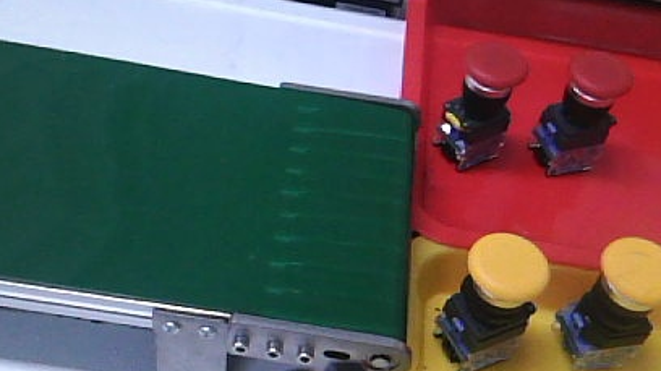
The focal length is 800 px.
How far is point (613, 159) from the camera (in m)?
0.522
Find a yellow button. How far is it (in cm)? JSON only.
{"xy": [509, 271], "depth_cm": 36.1}
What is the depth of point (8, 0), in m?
0.568
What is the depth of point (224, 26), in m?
0.575
